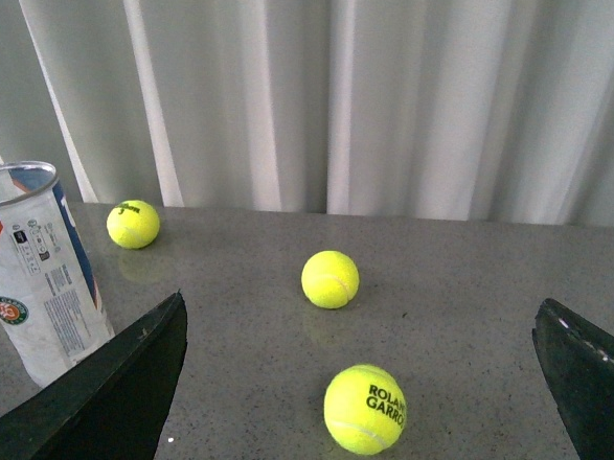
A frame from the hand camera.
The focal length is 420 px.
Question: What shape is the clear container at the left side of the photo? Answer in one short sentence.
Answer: It is a cylinder.

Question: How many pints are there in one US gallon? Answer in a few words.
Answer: Eight pints

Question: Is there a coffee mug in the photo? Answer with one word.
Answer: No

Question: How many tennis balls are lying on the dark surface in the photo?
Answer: Three tennis balls

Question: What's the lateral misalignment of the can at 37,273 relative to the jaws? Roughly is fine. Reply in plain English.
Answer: About 23 cm left, I think.

